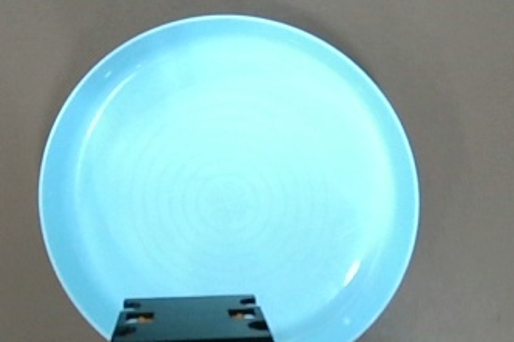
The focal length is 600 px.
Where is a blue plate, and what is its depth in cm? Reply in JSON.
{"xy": [228, 158], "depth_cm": 30.4}
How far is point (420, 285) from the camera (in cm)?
31.6
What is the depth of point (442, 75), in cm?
29.0
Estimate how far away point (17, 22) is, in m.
0.296
